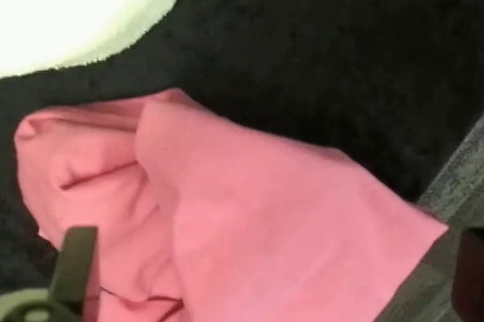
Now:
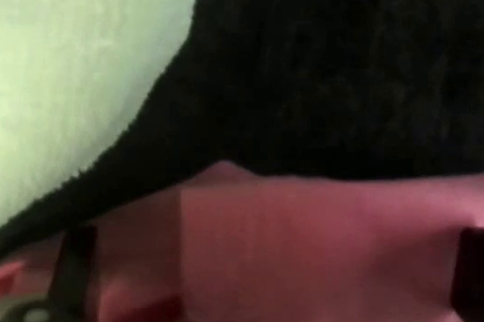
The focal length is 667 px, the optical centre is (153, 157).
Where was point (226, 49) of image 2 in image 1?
[196, 24]
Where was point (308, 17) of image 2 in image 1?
[246, 20]
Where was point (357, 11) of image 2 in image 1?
[274, 25]
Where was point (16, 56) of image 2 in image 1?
out of view
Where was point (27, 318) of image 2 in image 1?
on the gripper
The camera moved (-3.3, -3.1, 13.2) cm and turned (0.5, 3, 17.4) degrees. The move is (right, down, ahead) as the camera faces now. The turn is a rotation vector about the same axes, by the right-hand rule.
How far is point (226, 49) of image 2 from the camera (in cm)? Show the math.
Same point in image 1: (196, 24)
Lens distortion: small
Without the rotation = (196, 24) rotated by (-0.5, -3, -17.4) degrees = (121, 29)
Disparity in x = 121 − 226 = -105 px
Pixels from centre = 121 − 153 = -32 px
Depth = (focal length × move right − pixels from centre × move ahead) / disparity = (667 × (-3.3) − (-32) × 13.2) / (-105) = (-2201.1 − (-422.4)) / (-105) = -1778.7 / (-105) = 16.9 cm
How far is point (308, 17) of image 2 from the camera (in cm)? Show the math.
Same point in image 1: (246, 20)
Lens distortion: small
Without the rotation = (246, 20) rotated by (-0.5, -3, -17.4) degrees = (167, 10)
Disparity in x = 167 − 308 = -141 px
Pixels from centre = 167 − 153 = 14 px
Depth = (focal length × move right − pixels from centre × move ahead) / disparity = (667 × (-3.3) − 14 × 13.2) / (-141) = (-2201.1 − 184.8) / (-141) = -2385.9 / (-141) = 16.9 cm
